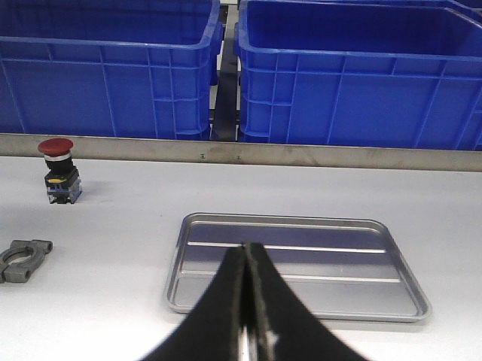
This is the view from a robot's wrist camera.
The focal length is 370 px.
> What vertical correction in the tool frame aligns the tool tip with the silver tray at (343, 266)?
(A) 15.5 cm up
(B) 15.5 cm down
(B) 15.5 cm down
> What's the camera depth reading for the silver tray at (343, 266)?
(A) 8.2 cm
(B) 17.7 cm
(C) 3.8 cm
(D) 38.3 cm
(D) 38.3 cm
